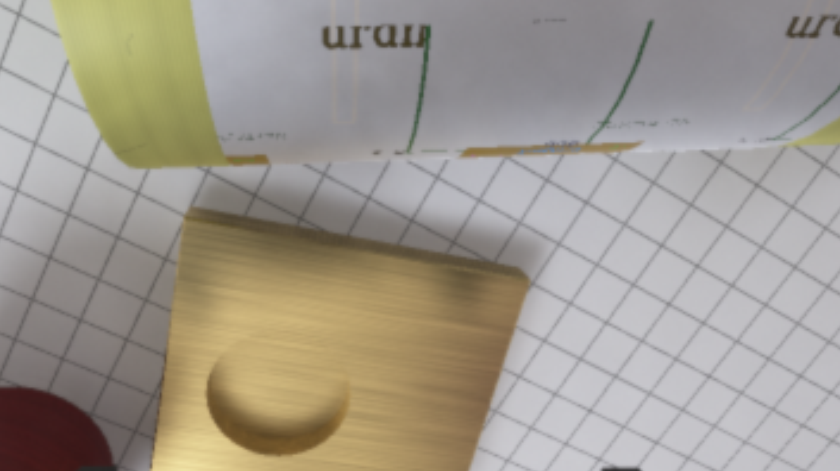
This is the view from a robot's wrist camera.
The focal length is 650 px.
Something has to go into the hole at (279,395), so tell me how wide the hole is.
0.03m
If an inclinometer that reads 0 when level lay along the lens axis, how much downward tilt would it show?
70 degrees
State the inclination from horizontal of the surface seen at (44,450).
85 degrees
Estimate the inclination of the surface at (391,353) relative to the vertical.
90 degrees
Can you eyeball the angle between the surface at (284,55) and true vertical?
64 degrees
